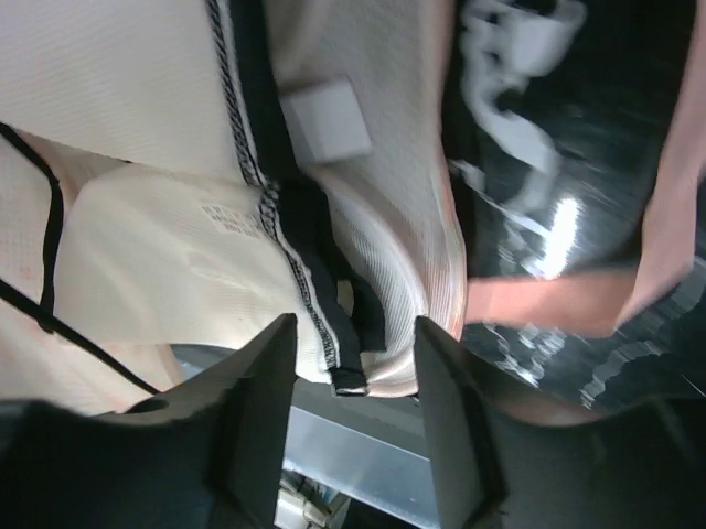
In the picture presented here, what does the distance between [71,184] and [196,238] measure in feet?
0.254

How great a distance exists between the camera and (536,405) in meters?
0.074

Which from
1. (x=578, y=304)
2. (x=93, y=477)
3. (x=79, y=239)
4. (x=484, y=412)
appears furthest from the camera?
(x=79, y=239)

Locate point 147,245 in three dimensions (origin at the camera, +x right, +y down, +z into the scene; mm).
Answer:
(-95, -11, 194)

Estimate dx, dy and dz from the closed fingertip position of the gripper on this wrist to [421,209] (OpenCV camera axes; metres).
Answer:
(0.023, -0.039, -0.007)

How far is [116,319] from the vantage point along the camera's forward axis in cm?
23.5

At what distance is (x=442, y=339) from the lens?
11.8cm

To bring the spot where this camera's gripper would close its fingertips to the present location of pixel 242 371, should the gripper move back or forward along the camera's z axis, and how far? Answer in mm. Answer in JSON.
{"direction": "back", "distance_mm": 55}

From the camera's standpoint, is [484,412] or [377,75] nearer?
[484,412]

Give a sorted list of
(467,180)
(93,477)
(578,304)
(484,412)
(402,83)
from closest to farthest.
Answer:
(93,477), (484,412), (402,83), (467,180), (578,304)

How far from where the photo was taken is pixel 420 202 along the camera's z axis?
141 mm

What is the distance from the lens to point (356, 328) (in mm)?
180

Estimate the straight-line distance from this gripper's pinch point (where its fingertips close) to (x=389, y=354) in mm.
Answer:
39

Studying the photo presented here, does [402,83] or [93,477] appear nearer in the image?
[93,477]

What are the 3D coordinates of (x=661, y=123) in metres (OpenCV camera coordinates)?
(0.076, -0.036, 0.106)

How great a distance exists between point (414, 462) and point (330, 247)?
33.4 centimetres

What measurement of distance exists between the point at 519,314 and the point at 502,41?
11.6cm

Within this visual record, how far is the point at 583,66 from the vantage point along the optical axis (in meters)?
0.104

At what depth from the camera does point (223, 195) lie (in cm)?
15.6

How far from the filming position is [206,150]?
13.9 centimetres

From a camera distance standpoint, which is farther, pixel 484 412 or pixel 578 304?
pixel 578 304

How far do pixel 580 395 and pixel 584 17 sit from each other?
18.0 centimetres

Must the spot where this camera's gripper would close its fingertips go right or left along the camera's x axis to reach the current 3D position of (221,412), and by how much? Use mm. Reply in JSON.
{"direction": "left", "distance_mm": 21}

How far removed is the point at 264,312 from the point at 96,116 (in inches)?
3.97

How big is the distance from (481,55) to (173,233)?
0.448 feet

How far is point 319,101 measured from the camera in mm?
128

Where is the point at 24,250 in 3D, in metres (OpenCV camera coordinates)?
(-0.163, -0.009, 0.209)
